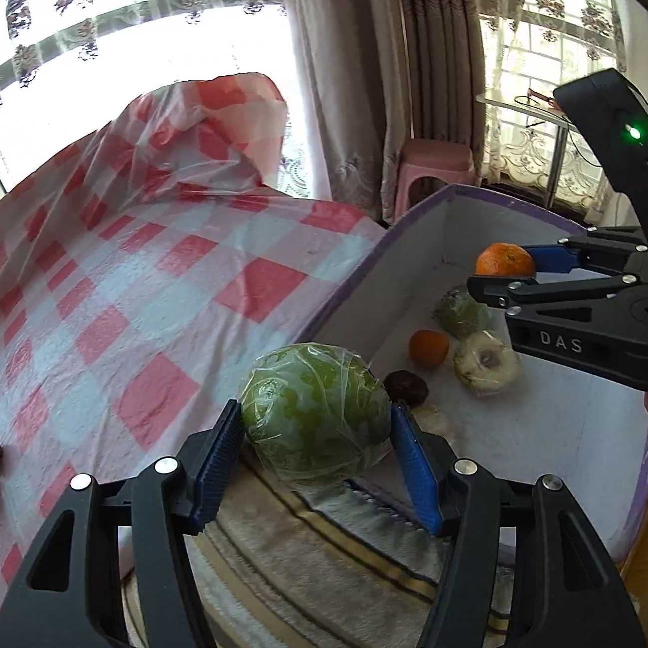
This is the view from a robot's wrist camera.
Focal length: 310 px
The green fruit near (316, 412) stays put; if you carried the red-and-white checked plastic cover near (95, 322) there, would you move it right or left across the image?
=> right
In the camera view, which way is the dark wrinkled fruit near (403, 386) from the red-and-white checked plastic cover near (95, 322): left or right?
=> right
Would getting the red-and-white checked plastic cover near (95, 322) to the green fruit near (316, 412) involve moving it closer to the camera or farther from the camera?
=> closer
To end up at the green fruit near (316, 412), does the dark wrinkled fruit near (403, 386) have to move farther from the camera or closer to it?
=> closer
With an aperture of 2 cm, is the gripper wide enough for the green fruit near (316, 412)? True or false?
=> false
